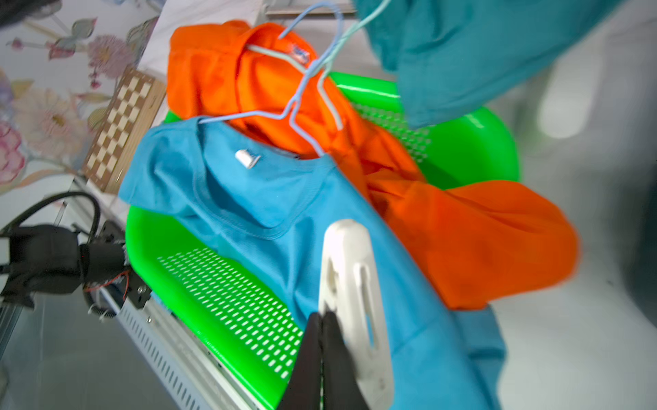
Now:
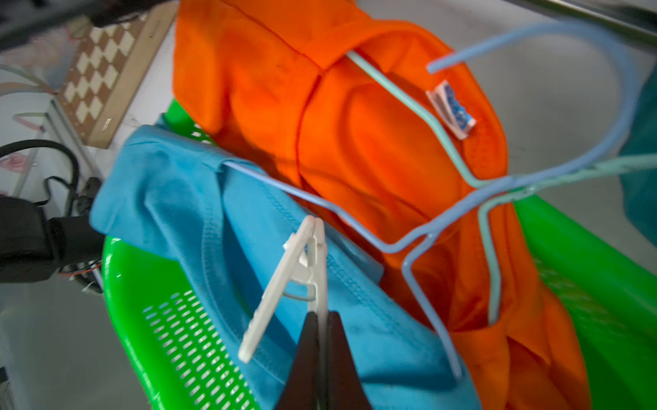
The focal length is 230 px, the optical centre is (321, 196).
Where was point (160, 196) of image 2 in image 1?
[164, 163]
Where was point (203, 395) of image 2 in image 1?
[205, 299]
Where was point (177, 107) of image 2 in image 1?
[171, 115]
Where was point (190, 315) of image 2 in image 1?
[192, 262]
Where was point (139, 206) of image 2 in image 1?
[151, 174]
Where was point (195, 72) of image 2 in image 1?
[180, 89]
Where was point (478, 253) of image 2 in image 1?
[329, 112]
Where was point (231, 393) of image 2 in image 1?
[226, 299]
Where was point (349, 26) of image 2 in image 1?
[246, 34]
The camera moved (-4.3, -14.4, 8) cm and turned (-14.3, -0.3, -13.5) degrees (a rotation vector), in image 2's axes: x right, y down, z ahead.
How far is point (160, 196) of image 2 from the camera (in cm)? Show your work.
In image 1: (164, 163)
Lens distortion: small
Without the rotation = (164, 163) rotated by (14.3, 0.3, 13.5) degrees = (171, 61)
Parallax in y = 61 - 196 = -135 px
Pixels from centre = 61 - 196 = -135 px
Depth = (focal length * move down - pixels from centre * move ahead) / parallax = (230 * (-14.4) - (-135) * 8) / (-135) = (-3312 - (-1080)) / (-135) = -2232 / (-135) = 16.5 cm
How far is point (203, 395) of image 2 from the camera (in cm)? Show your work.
In image 1: (205, 299)
Lens distortion: small, but non-square pixels can throw off triangulation
Depth by eye ≈ 18.9 cm
